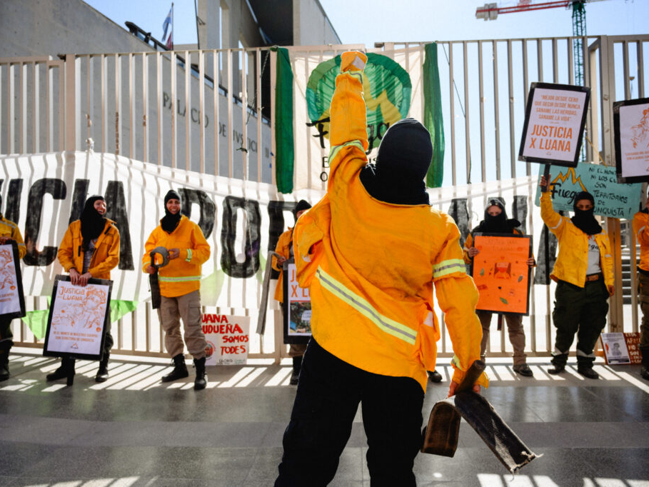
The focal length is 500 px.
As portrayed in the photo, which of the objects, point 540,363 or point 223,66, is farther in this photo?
point 223,66

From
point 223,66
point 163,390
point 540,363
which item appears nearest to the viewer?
point 163,390

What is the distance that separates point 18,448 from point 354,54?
3555 mm

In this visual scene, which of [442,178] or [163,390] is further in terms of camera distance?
[442,178]

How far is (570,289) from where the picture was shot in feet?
18.1

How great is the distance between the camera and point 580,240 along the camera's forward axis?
5.48 meters

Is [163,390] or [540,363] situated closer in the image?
[163,390]

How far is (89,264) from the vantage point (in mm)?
5516

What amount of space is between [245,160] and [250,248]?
3.64 feet

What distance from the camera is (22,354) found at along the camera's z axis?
658 cm

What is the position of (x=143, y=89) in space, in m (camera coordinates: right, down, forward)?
(-2.32, -1.98, 6.52)

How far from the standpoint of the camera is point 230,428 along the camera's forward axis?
4.03 metres

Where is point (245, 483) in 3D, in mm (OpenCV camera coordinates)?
(-479, 1462, 3085)

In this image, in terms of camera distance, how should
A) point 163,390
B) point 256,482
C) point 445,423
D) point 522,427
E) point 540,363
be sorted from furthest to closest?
point 540,363 → point 163,390 → point 522,427 → point 256,482 → point 445,423

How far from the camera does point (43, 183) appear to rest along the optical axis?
6.42 m

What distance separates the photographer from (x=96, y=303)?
542cm

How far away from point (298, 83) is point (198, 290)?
2.82 meters

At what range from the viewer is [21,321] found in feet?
21.3

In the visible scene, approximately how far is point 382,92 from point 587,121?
8.79 ft

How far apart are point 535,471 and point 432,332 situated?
172 centimetres

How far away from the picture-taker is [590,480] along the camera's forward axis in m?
3.09

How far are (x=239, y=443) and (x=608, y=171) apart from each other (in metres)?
5.15

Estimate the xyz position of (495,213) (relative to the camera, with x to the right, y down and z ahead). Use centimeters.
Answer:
(191, -34, 561)
